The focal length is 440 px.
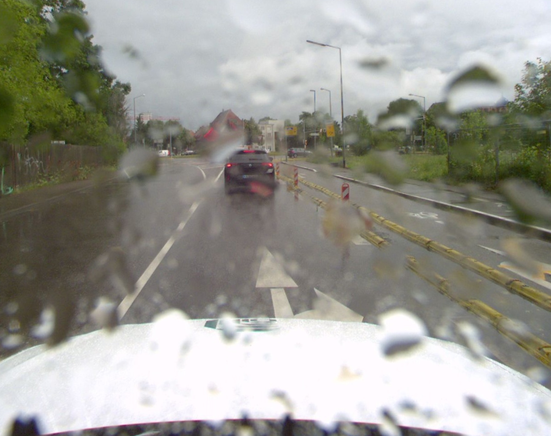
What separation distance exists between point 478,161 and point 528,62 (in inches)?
369

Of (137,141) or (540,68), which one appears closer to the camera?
(540,68)

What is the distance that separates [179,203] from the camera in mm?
12538

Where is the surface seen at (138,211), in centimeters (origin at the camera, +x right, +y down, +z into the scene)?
(-353, -17, 1109)

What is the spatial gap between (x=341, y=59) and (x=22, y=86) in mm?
23413

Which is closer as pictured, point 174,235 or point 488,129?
point 174,235

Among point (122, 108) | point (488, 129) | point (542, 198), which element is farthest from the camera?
point (122, 108)

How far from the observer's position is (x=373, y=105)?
1234 inches

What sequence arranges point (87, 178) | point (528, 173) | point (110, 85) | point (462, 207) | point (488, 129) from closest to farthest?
point (462, 207)
point (528, 173)
point (488, 129)
point (87, 178)
point (110, 85)

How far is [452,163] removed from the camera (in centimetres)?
1721

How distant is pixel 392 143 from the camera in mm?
53667

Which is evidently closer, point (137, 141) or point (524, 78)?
point (524, 78)

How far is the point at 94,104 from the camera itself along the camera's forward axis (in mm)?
41671

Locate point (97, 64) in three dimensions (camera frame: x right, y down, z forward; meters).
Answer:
(-19.66, -16.56, 45.12)

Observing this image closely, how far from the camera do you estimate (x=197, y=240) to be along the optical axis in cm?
754

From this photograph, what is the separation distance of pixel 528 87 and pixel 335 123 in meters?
13.2

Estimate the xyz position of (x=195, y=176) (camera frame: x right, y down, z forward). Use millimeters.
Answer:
(-2730, -1392, 14544)

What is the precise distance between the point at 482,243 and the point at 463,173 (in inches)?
396

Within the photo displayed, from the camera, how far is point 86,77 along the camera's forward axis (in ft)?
140

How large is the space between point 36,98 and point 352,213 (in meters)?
10.4

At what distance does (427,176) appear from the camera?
720 inches

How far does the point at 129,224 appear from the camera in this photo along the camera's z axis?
9.33 metres

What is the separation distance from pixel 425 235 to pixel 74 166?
76.5 ft
